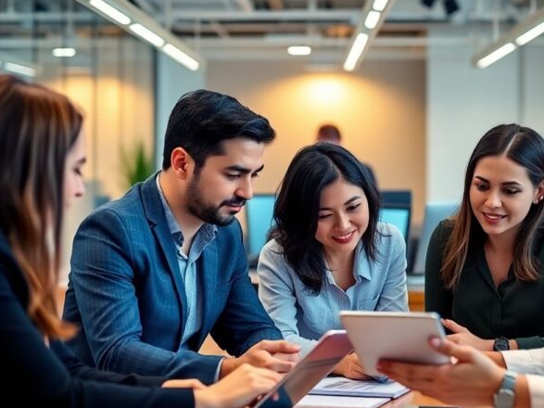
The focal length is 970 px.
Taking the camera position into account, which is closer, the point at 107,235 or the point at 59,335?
the point at 59,335

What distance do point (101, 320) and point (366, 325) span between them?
0.89m

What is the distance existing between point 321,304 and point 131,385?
999 mm

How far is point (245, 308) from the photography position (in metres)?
2.84

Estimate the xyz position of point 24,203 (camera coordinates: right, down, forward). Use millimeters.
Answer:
(-432, -1, 1725)

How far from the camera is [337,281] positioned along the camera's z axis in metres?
3.04

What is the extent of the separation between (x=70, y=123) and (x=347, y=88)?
35.6ft

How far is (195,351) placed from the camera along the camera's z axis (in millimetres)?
2776

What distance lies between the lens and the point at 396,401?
228 cm

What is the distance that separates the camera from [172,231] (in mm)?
2657

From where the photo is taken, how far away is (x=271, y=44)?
453 inches

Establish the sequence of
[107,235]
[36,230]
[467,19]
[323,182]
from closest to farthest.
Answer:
[36,230] < [107,235] < [323,182] < [467,19]

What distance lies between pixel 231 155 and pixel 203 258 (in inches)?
12.0

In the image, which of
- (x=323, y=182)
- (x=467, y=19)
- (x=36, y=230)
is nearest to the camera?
(x=36, y=230)

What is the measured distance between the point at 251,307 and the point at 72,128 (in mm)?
1165

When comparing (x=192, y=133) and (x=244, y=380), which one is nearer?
(x=244, y=380)

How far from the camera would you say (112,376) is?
215 cm

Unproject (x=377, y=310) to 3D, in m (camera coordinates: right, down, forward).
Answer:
(0.34, 0.34, 3.10)

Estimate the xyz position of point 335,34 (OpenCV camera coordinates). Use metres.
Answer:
(0.87, -2.33, 13.33)

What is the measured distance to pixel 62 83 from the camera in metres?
8.84

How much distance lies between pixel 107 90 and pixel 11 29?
2.73m

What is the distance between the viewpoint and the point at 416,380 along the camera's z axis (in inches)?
70.3

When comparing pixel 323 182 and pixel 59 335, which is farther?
pixel 323 182
